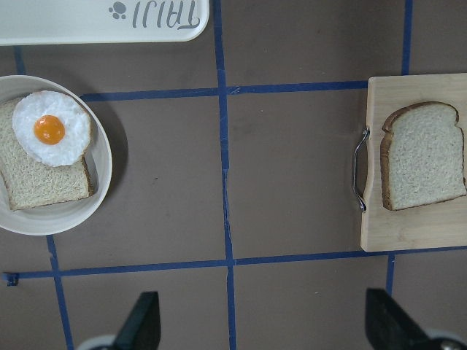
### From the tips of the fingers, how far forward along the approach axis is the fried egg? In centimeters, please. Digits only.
25.0

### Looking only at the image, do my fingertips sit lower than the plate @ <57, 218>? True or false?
True

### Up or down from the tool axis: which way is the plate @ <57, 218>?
down

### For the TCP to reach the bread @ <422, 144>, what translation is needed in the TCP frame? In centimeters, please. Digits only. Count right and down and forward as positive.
[+22.8, -6.7, +28.6]

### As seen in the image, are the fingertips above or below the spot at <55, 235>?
Below

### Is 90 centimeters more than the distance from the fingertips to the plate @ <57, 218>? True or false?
True

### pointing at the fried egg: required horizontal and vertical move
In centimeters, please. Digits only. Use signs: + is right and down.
[-22.9, -9.1]

